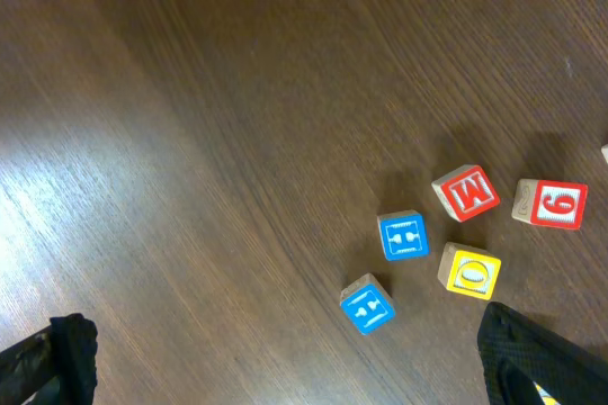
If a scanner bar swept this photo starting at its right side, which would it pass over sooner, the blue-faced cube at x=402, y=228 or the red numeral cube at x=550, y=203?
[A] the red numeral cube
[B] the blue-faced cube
A
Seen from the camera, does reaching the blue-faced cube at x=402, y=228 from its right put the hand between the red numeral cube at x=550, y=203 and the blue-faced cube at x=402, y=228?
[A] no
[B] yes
B
